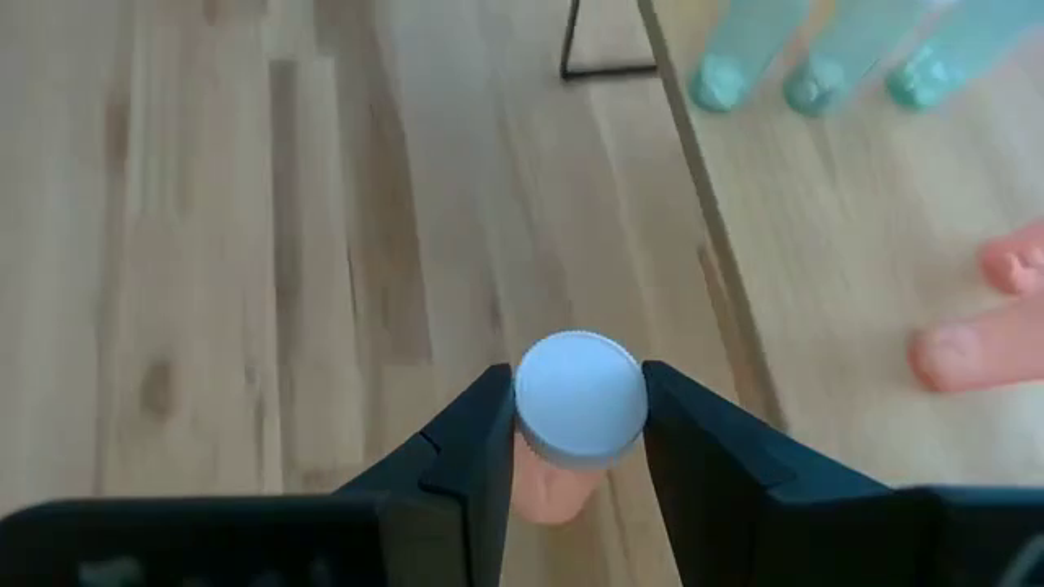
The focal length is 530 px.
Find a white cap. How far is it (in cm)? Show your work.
Position in the image: (581, 401)
Opposite edges: (580, 331), (580, 467)
Apparent size = 467 - 331 = 136 px
Actual size: about 2.7 cm
Distance = focal length * actual size / apparent size = 530 * 2.7 / 136 = 10.5 cm
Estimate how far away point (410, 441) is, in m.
0.071
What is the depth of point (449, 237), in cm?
33.6
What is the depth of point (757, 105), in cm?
20.9
